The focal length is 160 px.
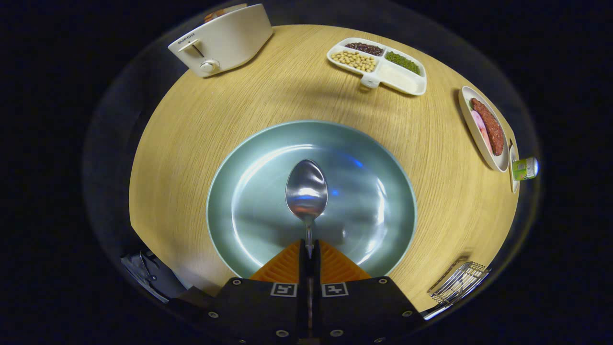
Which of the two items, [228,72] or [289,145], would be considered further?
[228,72]

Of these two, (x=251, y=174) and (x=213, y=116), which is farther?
(x=213, y=116)

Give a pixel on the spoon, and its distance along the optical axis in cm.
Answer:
(306,191), 14.3 cm

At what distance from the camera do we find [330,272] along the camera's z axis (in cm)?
8.4

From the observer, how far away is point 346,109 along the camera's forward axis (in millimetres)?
175

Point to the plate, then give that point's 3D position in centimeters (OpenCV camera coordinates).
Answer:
(249, 158), at (-6.1, -2.3, 14.8)

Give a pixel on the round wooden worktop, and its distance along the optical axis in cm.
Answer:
(191,124), 18.2 cm

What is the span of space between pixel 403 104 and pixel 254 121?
0.207 metres

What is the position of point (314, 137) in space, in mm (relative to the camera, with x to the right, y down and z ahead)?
(4, -46, 148)

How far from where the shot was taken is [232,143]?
0.569 feet

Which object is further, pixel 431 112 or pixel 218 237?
pixel 431 112

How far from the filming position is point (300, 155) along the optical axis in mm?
156

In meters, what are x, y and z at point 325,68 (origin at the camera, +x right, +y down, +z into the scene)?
(0.024, -0.198, 0.186)

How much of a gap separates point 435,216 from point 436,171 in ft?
0.223

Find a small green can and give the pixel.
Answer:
(525, 168)

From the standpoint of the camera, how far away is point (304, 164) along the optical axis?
0.148 m

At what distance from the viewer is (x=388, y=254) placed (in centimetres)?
13.6

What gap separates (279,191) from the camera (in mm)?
157

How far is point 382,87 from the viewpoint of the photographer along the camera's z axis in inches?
6.94

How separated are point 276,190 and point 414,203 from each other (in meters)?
0.138

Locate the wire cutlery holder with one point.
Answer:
(459,282)

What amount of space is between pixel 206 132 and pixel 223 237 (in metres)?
0.163
